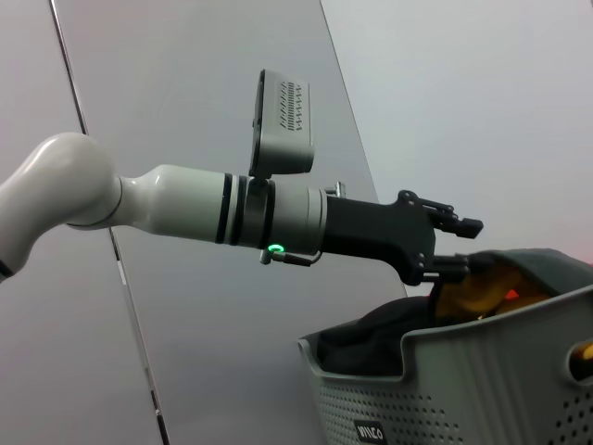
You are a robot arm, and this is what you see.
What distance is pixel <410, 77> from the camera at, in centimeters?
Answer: 81.0
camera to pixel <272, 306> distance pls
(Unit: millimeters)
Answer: 806
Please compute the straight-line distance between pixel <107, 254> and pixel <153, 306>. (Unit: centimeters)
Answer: 9.0
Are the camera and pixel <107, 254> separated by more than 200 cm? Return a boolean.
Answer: False
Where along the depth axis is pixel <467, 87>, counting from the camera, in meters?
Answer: 0.726
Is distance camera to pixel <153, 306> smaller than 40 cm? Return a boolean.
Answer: False
